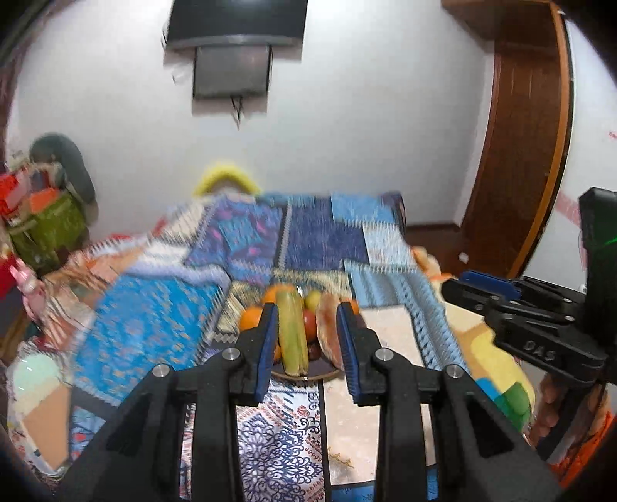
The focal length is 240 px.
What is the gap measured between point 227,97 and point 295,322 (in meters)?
1.228

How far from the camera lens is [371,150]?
1430mm

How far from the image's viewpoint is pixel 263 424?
22.5 cm

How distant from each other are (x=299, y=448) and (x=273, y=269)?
35.1cm

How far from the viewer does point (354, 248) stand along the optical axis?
0.572 m

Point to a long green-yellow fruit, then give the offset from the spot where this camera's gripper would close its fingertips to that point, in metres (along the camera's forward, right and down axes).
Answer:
[294, 336], offset (0.151, -0.018, 0.074)

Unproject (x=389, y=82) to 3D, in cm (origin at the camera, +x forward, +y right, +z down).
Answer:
(118.6, 51.5, -106.4)

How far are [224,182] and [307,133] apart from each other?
556mm

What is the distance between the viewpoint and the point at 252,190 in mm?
1338

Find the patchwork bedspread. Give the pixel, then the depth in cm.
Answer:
[154, 317], 29.3 cm

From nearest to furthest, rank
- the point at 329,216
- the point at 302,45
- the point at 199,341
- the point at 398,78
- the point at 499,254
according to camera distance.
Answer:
the point at 199,341
the point at 329,216
the point at 302,45
the point at 398,78
the point at 499,254

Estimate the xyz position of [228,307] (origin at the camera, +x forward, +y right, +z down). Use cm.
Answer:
(38.3, -13.9, 10.0)

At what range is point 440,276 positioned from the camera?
0.497 meters

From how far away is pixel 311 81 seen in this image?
1.090 m

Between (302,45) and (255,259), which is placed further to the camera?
(302,45)

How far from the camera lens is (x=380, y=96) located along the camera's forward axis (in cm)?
122.8

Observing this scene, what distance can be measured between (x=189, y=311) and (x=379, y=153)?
149.9 cm

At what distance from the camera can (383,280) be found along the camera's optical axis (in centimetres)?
49.0

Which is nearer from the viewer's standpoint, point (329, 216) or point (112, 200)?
point (329, 216)
